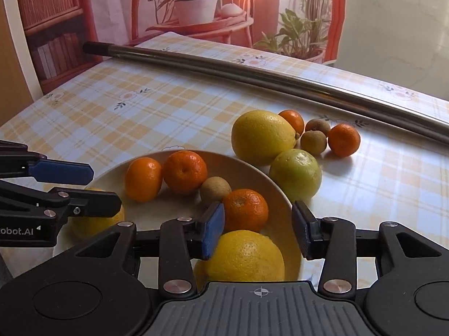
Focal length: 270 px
Would a gripper starting at the right edge of the image have more or less risk of hitting the bowl located at 148,216 than one at the left edge? less
Seen from the camera, does reaching the orange located at 184,167 from its left put the hand between the yellow-green round fruit located at 295,170 and the orange located at 184,167? no
